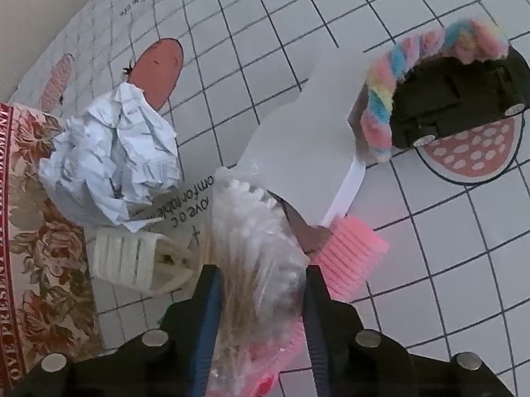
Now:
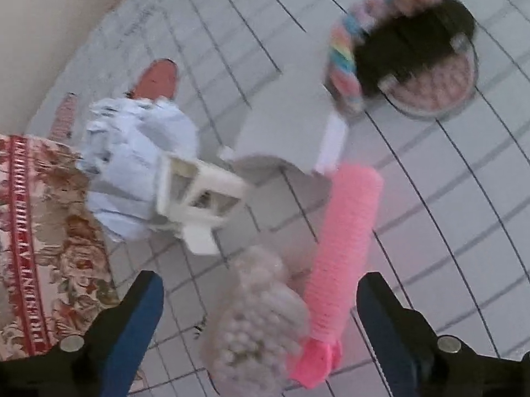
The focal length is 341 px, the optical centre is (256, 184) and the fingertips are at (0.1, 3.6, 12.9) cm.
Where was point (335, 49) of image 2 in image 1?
[373, 92]
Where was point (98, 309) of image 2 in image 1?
[70, 301]
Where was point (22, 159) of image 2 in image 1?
[4, 131]
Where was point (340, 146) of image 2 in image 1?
[353, 195]
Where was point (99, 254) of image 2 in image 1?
[77, 241]
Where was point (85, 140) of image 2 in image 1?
[71, 122]
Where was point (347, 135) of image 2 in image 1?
[363, 180]
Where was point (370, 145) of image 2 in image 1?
[385, 199]
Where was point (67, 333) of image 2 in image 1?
[36, 328]
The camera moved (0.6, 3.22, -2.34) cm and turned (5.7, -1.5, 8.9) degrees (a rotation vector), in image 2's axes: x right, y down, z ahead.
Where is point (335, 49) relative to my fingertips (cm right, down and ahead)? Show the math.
In image 1: (373, 92)
Lens distortion: large, but it has little effect on this depth
With the camera's turn undone = (373, 92) rotated by (-5.7, 1.5, -8.9) degrees = (367, 110)
Shift in y = 110 - 49 = 61 px
Pixels from centre = 110 - 184 = -74 px
Depth = (focal length · move down - pixels from centre · move ahead) / shift = (341 · 3.22 - (-74) · (-2.34)) / 61 = (1098.02 - 173.16) / 61 = 924.86 / 61 = 15.2 cm
Right of the camera ≈ 3.8 cm
Down from the camera ≈ -6.5 cm
Offset = (right, down, depth) - fingertips = (3.8, -6.5, 15.2) - (0.1, 3.6, 12.9) = (3.7, -10.1, 2.3) cm
Between the fingers? no
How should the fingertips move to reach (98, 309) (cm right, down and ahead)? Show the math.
In image 1: (70, 301)
Lens distortion: too large to triangulate
Depth by eye ≈ 23.7 cm
Right of the camera ≈ -12.5 cm
Down from the camera ≈ 9.9 cm
Offset = (right, down, depth) - fingertips = (-12.5, 9.9, 23.7) - (0.1, 3.6, 12.9) = (-12.6, 6.3, 10.8) cm
Between the fingers? no
